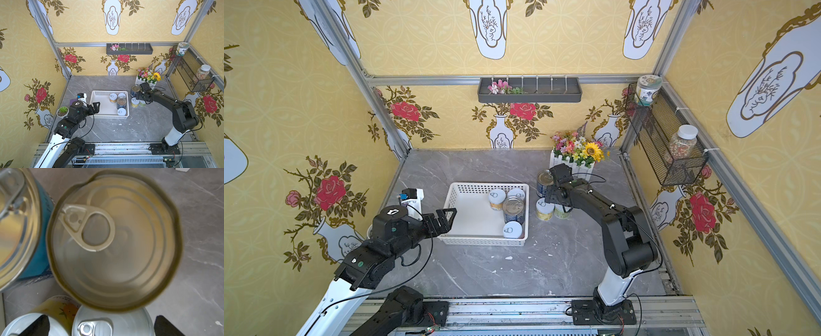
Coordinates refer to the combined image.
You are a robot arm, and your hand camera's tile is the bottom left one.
Lining up with the white lid at (113,332) — what's the left/right and up/down move for the gripper? 1.3 centimeters right, then 1.9 centimeters down
